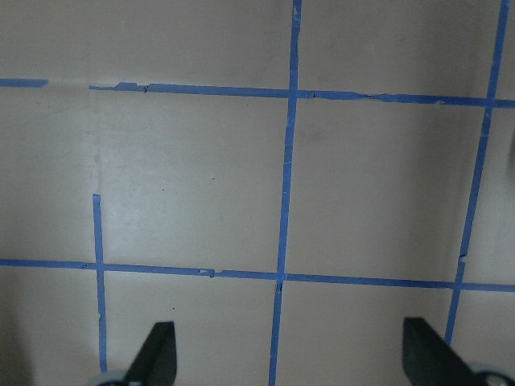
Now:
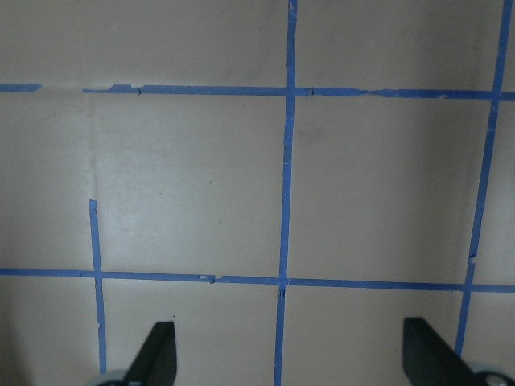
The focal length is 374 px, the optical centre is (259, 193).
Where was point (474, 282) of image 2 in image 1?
[464, 280]
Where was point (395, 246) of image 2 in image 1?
[389, 245]
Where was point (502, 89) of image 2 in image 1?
[496, 97]
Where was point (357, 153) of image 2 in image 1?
[355, 155]
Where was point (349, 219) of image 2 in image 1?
[346, 218]
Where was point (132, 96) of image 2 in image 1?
[137, 94]
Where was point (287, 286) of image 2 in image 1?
[284, 281]
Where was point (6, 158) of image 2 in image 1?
[12, 152]
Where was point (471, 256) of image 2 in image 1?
[461, 255]
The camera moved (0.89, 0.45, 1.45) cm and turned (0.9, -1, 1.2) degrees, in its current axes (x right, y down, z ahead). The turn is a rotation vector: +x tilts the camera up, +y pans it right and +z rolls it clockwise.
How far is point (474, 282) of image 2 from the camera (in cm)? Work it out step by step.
Match in image 1: (464, 280)
Lens distortion: small
Without the rotation = (464, 280) rotated by (-0.9, 1, -1.2) degrees = (475, 283)
Parallax in x = 475 − 474 = 1 px, too small to triangulate
Depth by eye ≈ 48.0 cm
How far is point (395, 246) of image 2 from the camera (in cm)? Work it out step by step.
Match in image 1: (389, 245)
Lens distortion: small
Without the rotation = (389, 245) rotated by (-0.9, 1, -1.2) degrees = (398, 249)
Parallax in x = 398 − 395 = 3 px, too small to triangulate
Depth by eye ≈ 47.4 cm
